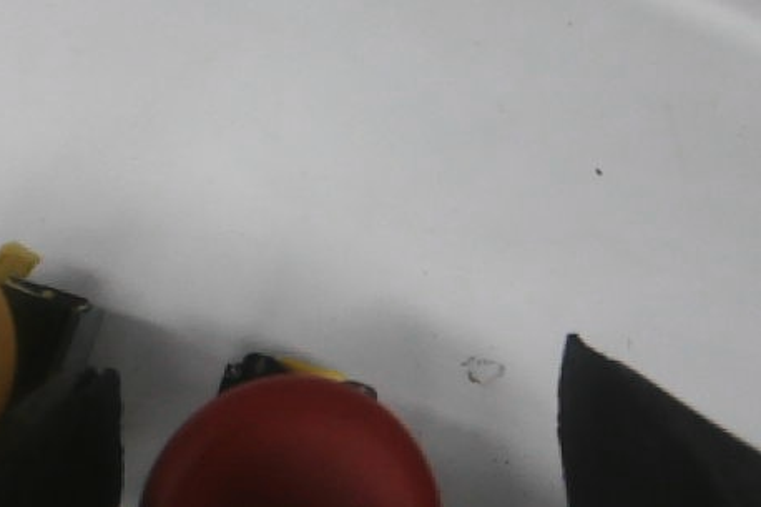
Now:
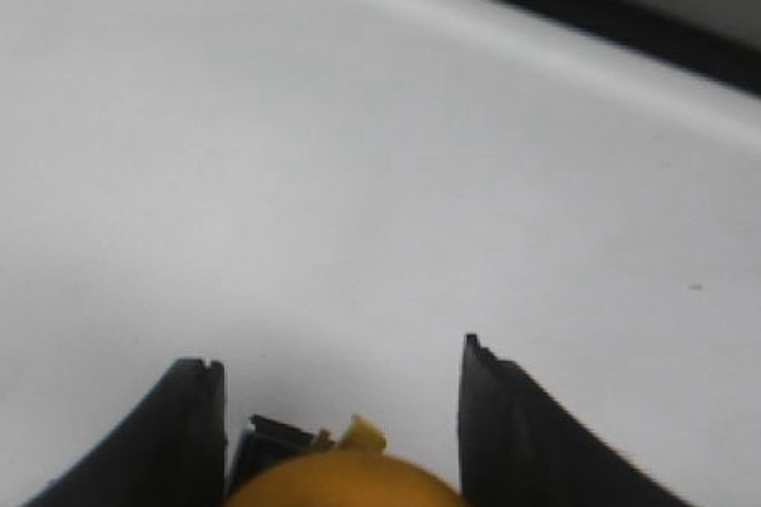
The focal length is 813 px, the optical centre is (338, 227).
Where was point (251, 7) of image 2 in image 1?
out of view
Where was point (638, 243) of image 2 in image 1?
[517, 120]
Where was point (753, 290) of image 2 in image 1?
[647, 183]
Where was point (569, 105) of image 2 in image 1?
out of view
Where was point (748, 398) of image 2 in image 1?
[627, 306]
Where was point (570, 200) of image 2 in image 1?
[441, 63]
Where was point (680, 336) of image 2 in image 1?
[554, 231]
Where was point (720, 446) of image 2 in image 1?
hidden
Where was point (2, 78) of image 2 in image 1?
out of view
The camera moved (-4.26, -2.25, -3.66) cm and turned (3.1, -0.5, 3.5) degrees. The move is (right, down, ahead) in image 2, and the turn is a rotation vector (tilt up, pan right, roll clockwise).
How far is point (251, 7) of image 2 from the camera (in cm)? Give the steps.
In image 1: out of view, so can't triangulate
Depth ≈ 23.8 cm
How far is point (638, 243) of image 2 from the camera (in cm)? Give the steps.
In image 1: (517, 120)
Lens distortion: small
With the camera's turn undone = (517, 120) rotated by (-3.1, 0.5, -3.5) degrees = (518, 153)
Parallax in x = 518 - 638 = -120 px
Pixels from centre = 518 - 338 = 180 px
Depth = (focal length * move right - pixels from centre * move ahead) / parallax = (813 * (-4.26) - 180 * (-3.66)) / (-120) = (-3463.38 - (-658.8)) / (-120) = -2804.58 / (-120) = 23.4 cm
